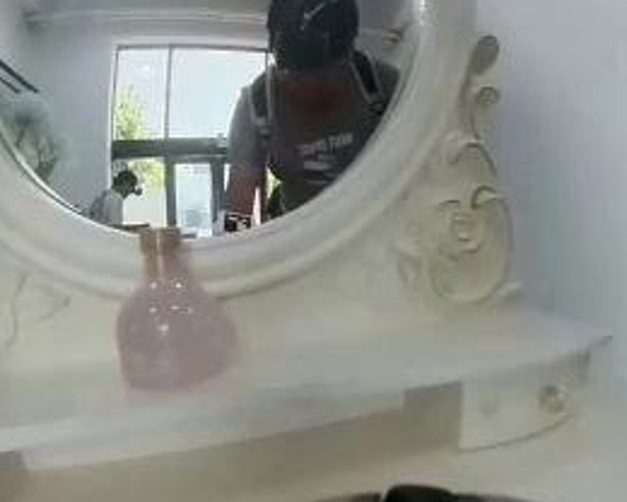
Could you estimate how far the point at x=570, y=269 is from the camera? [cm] 48.7 cm
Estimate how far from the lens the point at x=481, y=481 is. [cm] 22.4 cm
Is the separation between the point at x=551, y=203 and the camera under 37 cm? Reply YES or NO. NO
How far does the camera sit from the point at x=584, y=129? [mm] 489 mm
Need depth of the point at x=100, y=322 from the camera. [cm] 30.2 cm
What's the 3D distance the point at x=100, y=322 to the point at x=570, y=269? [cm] 62.1 cm
